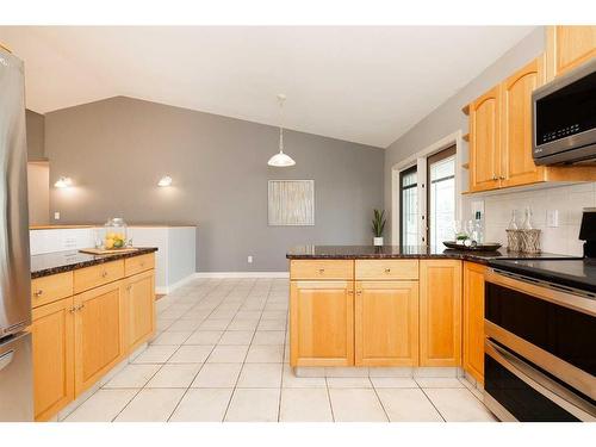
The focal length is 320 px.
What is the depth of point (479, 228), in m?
2.980
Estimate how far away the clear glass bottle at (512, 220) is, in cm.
245.4
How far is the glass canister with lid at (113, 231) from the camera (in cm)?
268.2
